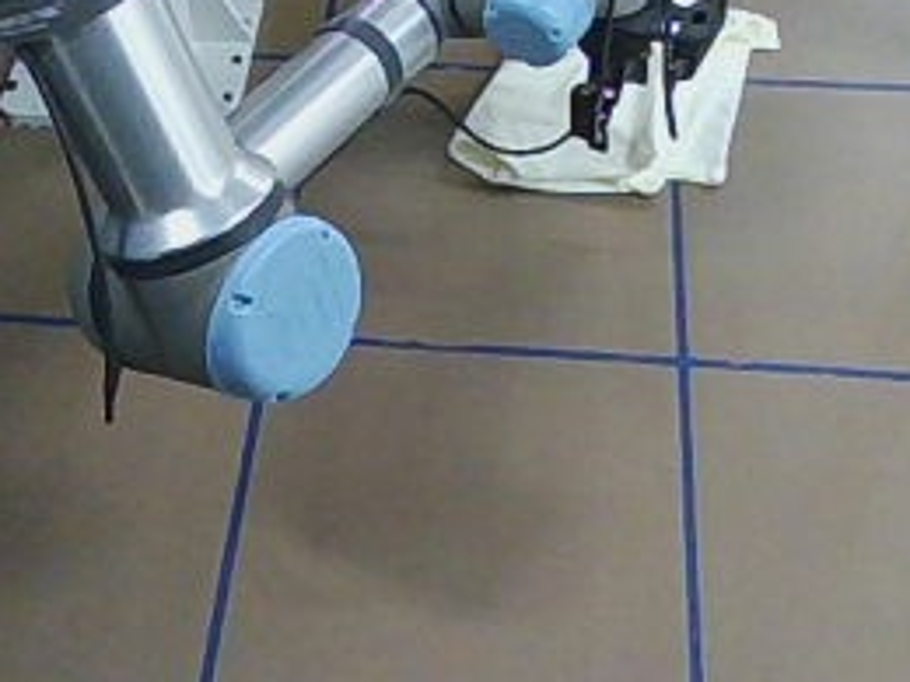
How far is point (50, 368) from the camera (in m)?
1.226
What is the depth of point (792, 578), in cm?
110.4
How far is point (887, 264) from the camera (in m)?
1.304
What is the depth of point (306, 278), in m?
0.776
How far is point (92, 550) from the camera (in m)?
1.116
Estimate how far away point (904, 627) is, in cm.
108.2
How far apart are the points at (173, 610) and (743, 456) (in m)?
0.525
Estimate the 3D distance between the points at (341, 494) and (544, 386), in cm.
22.0
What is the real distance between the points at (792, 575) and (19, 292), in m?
0.783
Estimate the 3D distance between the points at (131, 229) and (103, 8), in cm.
13.0
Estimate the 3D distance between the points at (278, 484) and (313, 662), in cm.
17.5
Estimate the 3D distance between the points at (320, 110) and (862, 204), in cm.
65.1
